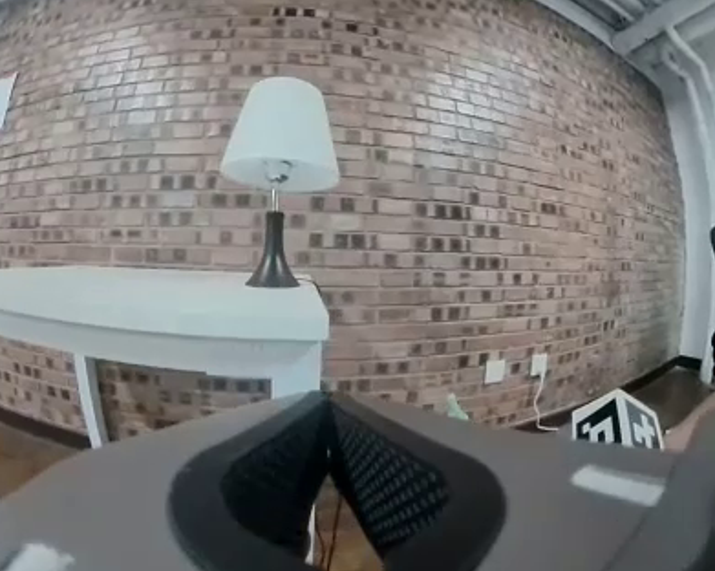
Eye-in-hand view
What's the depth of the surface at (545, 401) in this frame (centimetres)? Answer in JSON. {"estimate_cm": 117.3}
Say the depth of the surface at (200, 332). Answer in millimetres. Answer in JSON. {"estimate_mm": 230}
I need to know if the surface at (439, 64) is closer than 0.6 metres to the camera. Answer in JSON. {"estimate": false}
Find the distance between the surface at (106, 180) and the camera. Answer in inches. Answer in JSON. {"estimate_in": 26.6}
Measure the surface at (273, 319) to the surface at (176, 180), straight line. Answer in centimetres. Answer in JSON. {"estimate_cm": 79.9}
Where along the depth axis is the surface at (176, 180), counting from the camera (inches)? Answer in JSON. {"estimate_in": 29.1}
